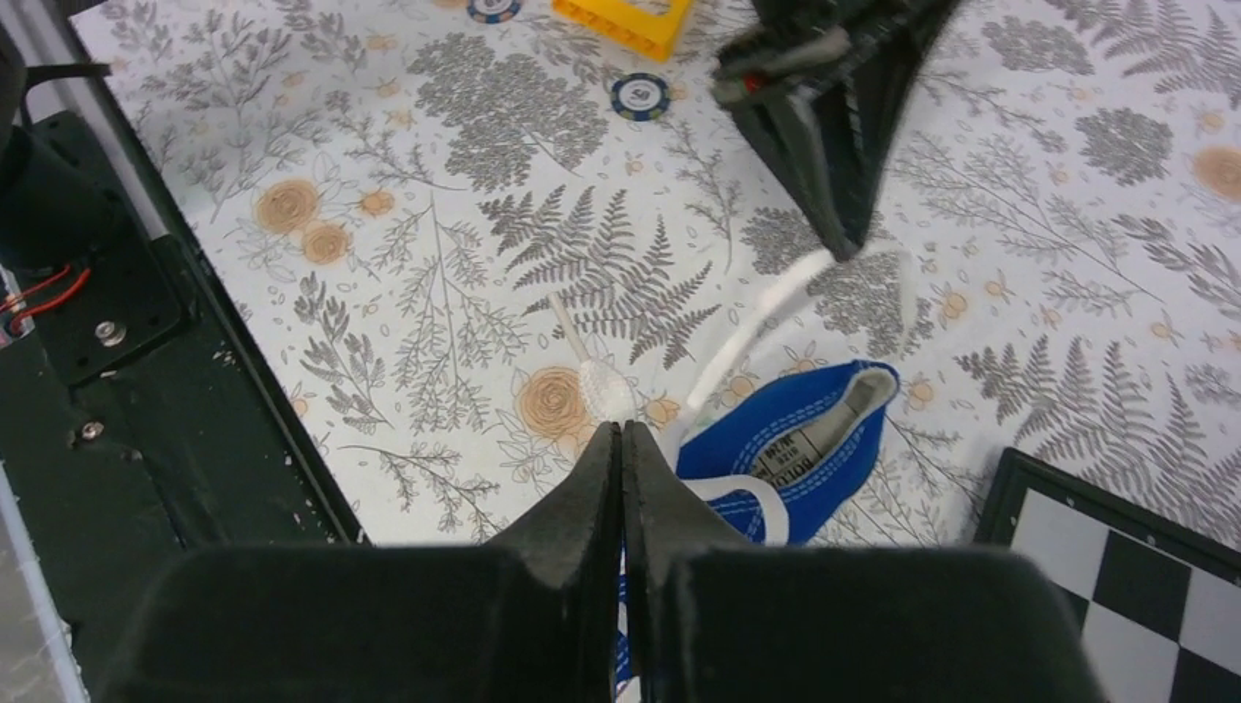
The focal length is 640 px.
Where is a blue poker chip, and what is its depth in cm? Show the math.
Pixel: (640, 91)
Opposite edges: (610, 97), (669, 97)
Size in pixels = 669 - 610 = 59 px
Real size ≈ 3.8 cm
Distance from the camera = focal length × real size / size in pixels = 640 × 3.8 / 59 = 41.2 cm
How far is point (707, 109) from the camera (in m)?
0.410
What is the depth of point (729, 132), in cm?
40.3
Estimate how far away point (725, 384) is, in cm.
33.6
